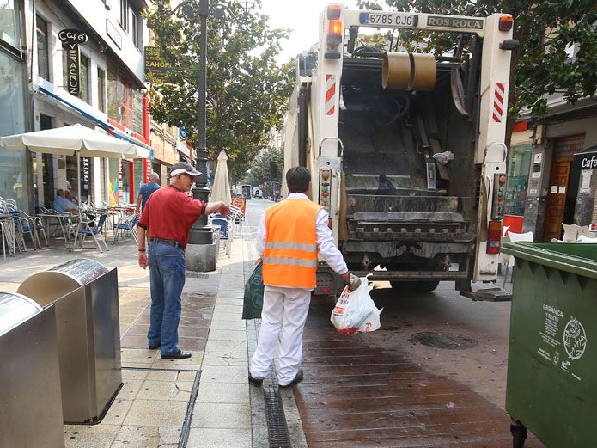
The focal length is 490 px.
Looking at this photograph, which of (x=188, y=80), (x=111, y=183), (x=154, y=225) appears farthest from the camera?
(x=111, y=183)

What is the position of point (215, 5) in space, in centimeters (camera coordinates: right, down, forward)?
(-198, -525, 1217)

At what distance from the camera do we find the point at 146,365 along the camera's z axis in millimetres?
4291

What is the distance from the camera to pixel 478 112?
19.5 feet

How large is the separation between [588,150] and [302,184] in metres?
11.6

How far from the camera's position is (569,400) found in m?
2.35

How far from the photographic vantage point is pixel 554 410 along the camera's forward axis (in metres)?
2.48

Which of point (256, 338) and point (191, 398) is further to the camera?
point (256, 338)

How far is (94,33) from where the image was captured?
15959mm

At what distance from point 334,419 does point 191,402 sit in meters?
1.07

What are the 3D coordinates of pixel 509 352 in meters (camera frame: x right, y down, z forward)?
(1.33, 0.81, 2.97)

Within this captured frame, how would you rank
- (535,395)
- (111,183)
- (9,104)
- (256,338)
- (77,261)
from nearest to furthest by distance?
(535,395) < (77,261) < (256,338) < (9,104) < (111,183)

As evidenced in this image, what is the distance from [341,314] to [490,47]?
379 centimetres

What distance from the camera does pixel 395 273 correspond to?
5.73 meters

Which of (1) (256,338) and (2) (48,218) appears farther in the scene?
(2) (48,218)

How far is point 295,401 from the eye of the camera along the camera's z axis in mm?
3826

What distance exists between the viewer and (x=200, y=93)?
29.4ft

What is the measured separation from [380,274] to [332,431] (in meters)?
2.38

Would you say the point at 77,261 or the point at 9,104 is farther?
the point at 9,104

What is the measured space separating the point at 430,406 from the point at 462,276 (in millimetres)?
2303

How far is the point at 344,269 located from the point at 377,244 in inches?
70.8

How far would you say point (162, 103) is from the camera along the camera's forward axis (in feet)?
55.2

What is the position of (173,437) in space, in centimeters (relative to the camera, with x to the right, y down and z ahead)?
(-79, 136, 310)
